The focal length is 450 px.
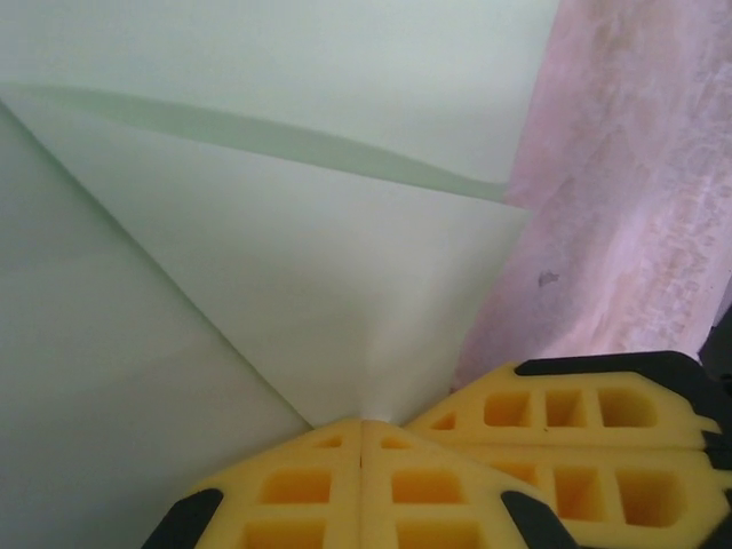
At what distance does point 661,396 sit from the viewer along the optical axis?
0.082 metres

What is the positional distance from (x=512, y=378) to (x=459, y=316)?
0.064 ft

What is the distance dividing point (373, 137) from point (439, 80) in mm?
19

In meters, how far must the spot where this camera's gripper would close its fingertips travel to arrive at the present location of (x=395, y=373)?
0.016

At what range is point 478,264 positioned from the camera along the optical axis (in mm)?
107

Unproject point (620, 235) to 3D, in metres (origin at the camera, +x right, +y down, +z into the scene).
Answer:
(0.104, -0.017, 0.177)

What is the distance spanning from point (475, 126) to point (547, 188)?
4.2 cm

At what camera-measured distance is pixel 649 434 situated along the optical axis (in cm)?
7.6

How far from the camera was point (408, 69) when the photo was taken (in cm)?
7.5

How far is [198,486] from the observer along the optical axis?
65mm

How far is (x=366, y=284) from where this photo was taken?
80mm

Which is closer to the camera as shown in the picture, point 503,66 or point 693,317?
point 503,66

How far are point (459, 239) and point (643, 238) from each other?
5.89 inches

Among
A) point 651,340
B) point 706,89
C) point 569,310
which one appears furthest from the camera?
point 651,340

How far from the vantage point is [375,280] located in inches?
3.22

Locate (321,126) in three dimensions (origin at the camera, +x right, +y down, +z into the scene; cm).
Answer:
(-0.5, -2.2, 6.6)

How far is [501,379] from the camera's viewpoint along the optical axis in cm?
9.7

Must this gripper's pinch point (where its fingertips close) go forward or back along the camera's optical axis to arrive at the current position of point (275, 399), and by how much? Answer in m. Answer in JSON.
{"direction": "back", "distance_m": 0.017}

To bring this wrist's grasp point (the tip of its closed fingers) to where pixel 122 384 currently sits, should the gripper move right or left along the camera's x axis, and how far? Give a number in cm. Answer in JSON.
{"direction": "left", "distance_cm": 3.2}

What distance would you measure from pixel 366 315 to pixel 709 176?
26.8 cm

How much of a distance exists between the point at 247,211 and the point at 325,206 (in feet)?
0.043

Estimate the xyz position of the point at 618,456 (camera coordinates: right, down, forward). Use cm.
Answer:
(4.3, 3.0, 7.4)

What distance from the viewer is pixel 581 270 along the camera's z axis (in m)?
0.161

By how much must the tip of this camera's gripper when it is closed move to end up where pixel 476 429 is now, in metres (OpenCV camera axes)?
(0.022, -0.005, -0.007)

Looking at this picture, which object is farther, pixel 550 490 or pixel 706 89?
pixel 706 89

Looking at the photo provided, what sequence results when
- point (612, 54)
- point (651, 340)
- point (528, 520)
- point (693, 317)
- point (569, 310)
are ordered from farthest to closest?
point (693, 317) > point (651, 340) > point (569, 310) > point (612, 54) > point (528, 520)

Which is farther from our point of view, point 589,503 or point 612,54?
point 612,54
